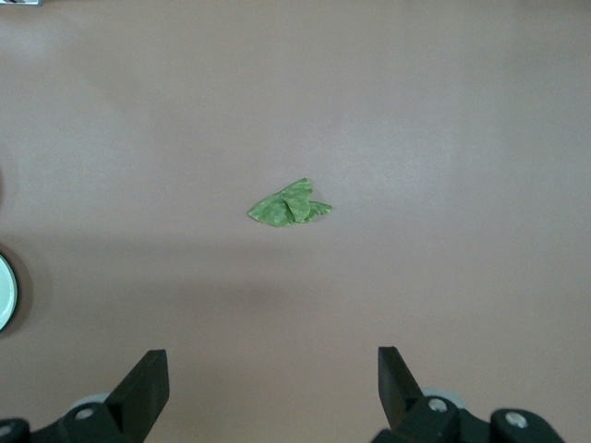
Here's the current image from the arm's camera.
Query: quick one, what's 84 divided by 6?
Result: 84 divided by 6 is 14.
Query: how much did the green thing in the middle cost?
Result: Can't tell from a photo.
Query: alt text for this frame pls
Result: A crumpled green leaf-like piece lies on a plain beige-grey surface, with two dark gripper fingers at the bottom edge.
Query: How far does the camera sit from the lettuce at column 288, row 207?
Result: Its depth is about 64.2 centimetres.
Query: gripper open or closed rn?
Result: It's open, with a wide gap between the two fingers.
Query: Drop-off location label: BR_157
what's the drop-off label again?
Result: BR_157
